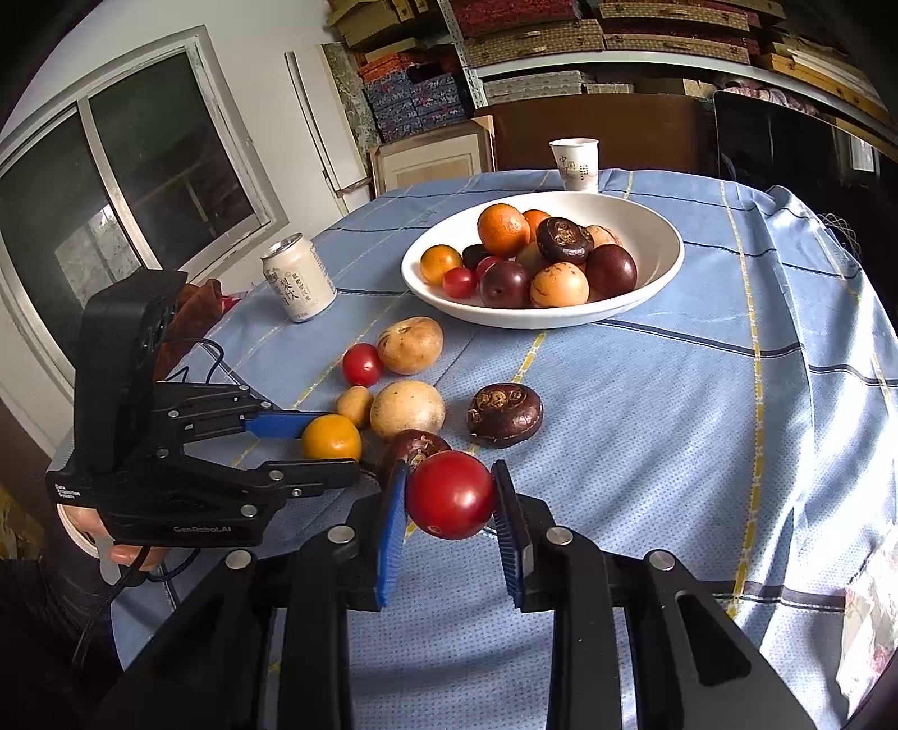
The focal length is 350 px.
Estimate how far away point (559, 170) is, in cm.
42.5
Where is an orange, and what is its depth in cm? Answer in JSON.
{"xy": [331, 437], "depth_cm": 18.5}
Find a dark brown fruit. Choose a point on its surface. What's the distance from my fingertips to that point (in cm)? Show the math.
Where the fingertips would meet: pixel (454, 478), depth: about 12.9 cm
Dark brown fruit: pixel (503, 411), depth: about 17.8 cm
Forward = object depth - fingertip depth = 17.8 - 12.9 = 4.9 cm
Right of the fingertips: about 2.6 cm
Down from the fingertips: about -2.2 cm
Total distance = sqrt(forward^2 + right^2 + down^2) = sqrt(4.9^2 + 2.6^2 + (-2.2)^2) = 6.0 cm
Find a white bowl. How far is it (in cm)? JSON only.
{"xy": [646, 234], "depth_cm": 27.4}
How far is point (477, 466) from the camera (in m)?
0.113
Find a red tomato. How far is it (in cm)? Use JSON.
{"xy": [450, 492], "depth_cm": 10.5}
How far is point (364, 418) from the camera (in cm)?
21.5
